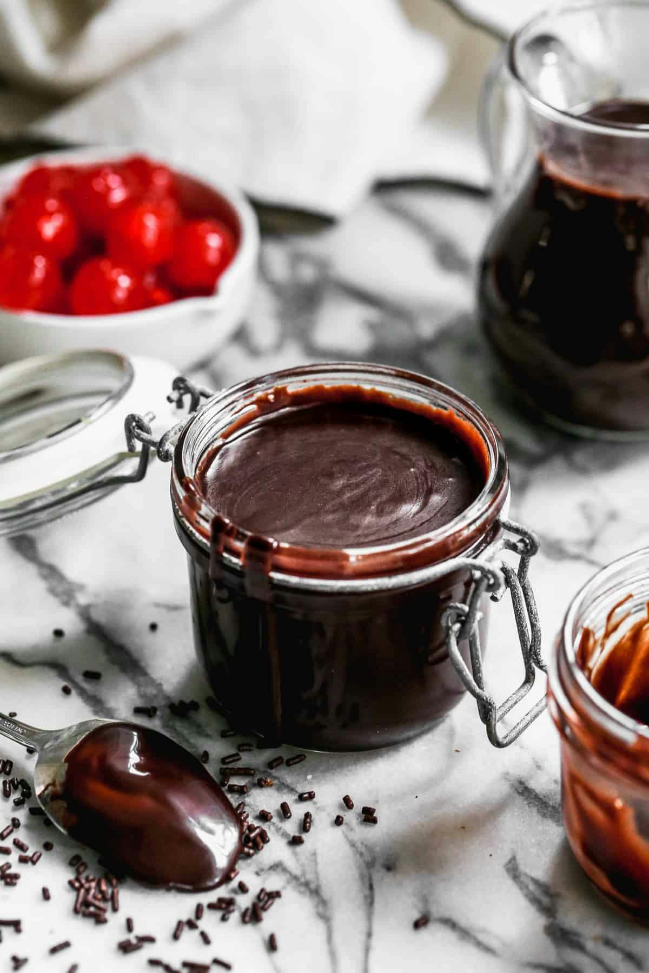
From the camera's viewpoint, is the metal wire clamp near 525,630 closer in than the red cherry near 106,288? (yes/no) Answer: Yes
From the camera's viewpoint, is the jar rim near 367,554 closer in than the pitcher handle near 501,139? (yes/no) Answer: Yes
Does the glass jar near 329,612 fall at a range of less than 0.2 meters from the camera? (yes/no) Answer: No
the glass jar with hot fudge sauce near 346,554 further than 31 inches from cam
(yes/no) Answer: No
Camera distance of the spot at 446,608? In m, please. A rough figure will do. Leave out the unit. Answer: 0.45
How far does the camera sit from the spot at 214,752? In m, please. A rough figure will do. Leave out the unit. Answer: 0.49
